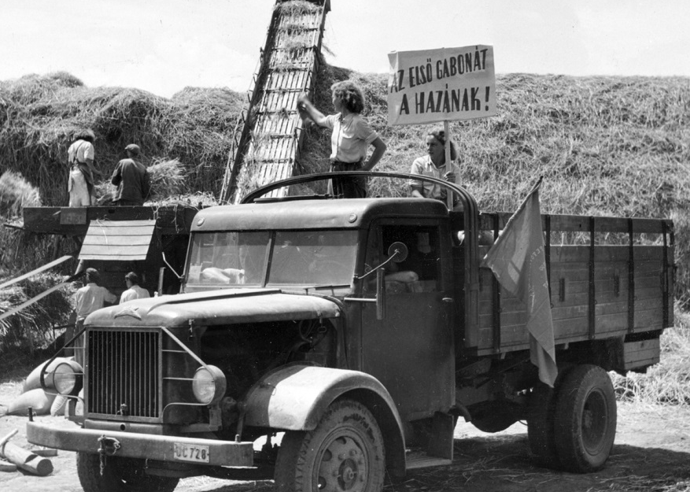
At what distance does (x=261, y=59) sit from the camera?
16468mm

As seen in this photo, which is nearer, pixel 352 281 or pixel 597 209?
pixel 352 281

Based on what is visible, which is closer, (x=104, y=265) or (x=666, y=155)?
(x=104, y=265)

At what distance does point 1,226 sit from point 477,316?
9624mm

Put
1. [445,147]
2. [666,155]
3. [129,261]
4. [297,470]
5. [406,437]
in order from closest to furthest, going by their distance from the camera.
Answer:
[297,470], [406,437], [445,147], [129,261], [666,155]

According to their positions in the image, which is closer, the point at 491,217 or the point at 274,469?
the point at 274,469

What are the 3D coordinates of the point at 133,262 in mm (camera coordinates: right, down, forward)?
(-2653, 209, 12121)

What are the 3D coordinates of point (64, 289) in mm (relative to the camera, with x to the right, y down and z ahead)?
(-4090, 634, 14133)

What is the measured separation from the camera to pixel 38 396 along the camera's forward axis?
11.2m

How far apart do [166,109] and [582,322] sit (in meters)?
9.27

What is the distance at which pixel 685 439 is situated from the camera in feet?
32.6

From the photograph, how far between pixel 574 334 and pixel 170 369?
3917 mm

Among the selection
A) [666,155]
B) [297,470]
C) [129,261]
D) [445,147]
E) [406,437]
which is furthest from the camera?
[666,155]

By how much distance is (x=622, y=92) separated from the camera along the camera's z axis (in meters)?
16.4

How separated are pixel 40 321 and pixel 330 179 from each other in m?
7.64

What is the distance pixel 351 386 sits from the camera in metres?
5.90

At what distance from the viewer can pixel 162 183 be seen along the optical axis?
47.9 feet

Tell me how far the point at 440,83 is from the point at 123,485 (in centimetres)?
442

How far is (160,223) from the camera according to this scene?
11.8 metres

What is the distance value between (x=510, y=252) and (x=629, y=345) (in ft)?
8.16

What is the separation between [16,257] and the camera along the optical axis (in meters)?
14.7

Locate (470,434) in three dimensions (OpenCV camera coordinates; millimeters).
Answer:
(1386, 2084, 10561)

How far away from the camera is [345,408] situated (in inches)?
236
